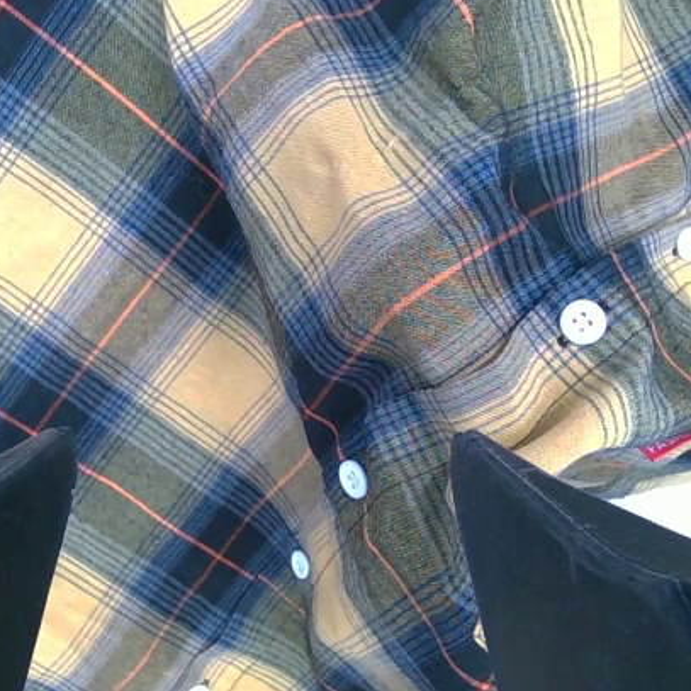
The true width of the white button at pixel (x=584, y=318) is 1.3 centimeters.
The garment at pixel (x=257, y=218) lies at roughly 22.0 centimeters from the camera.
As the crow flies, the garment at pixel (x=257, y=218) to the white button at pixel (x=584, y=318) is 10.6 centimeters.
